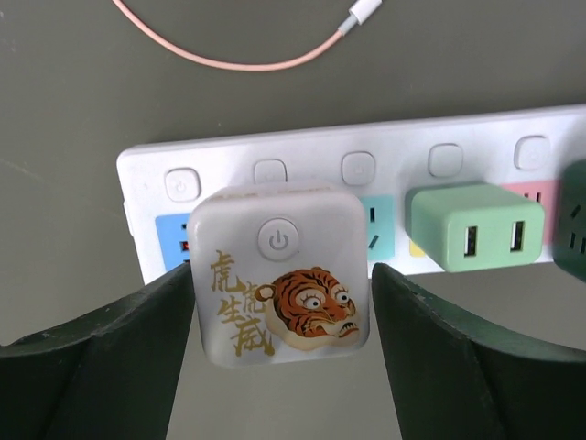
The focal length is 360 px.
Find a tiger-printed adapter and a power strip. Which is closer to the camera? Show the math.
Tiger-printed adapter: at (302, 220), depth ≈ 10.9 cm
Power strip: at (403, 156), depth ≈ 16.6 cm
Compare the depths: 10.9 < 16.6
Answer: tiger-printed adapter
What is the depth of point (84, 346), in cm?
7.0
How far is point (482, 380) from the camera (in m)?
0.066
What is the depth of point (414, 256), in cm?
18.2
